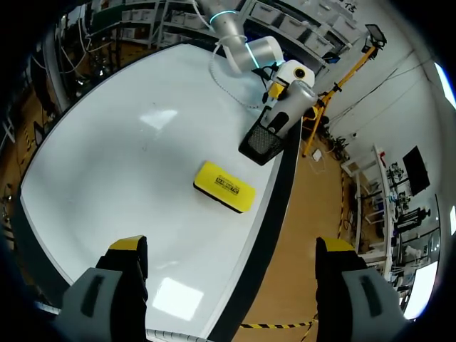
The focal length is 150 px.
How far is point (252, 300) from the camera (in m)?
0.220
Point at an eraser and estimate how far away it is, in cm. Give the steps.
Position in the image: (224, 187)
Endpoints: (198, 171), (252, 203)
Span in the image = sqrt((252 - 198)^2 + (203 - 171)^2) = 63 px
Real span ≈ 11.4 cm
Distance = focal length * real span / span in the image = 150 * 11.4 / 63 = 27.1 cm
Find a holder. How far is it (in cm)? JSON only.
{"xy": [267, 140], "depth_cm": 27.6}
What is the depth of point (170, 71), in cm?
37.2
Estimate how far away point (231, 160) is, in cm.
32.1
